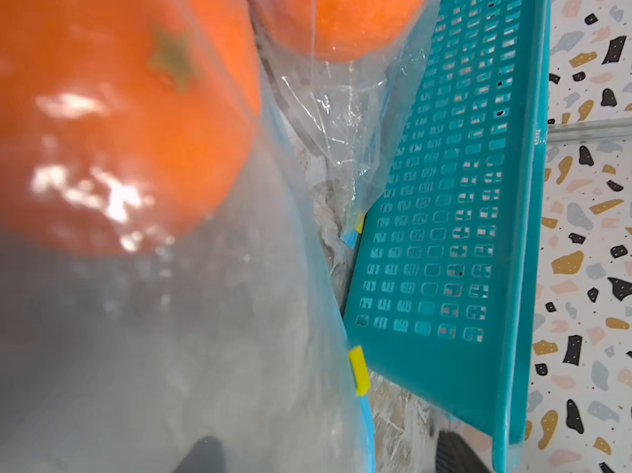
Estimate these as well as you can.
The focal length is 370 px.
Work out how far left or right the teal basket seen at (444, 279) is from the claw. (in cm) Right: 6.1 cm.
Shift the hand to face the orange seen at (50, 37): how much over and up or down, in cm? Left: 4.3 cm and up: 9.0 cm.
Along the gripper's pointing direction, how far is the fingertip plane from the teal basket seen at (444, 279), in cm? 10.6 cm.
